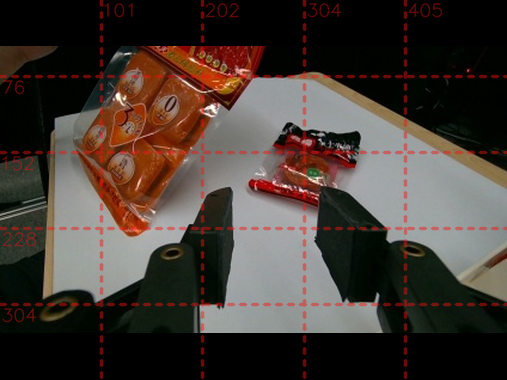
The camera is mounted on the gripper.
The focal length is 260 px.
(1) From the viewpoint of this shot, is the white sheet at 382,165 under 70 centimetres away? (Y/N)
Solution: Y
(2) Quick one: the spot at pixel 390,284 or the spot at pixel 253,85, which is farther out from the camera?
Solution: The spot at pixel 253,85
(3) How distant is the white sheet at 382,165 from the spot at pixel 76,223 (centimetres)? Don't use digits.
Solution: Thirty-nine centimetres
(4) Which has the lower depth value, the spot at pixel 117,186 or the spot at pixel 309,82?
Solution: The spot at pixel 117,186
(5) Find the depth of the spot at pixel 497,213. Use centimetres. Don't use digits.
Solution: Thirty centimetres
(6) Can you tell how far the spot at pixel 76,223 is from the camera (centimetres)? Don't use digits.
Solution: Twenty-eight centimetres
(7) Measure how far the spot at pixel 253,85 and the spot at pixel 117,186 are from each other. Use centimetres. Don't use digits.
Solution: Thirty-eight centimetres
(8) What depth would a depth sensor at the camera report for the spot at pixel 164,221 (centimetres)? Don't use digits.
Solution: Twenty-nine centimetres
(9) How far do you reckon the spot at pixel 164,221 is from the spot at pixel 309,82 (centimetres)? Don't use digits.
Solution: Forty-five centimetres
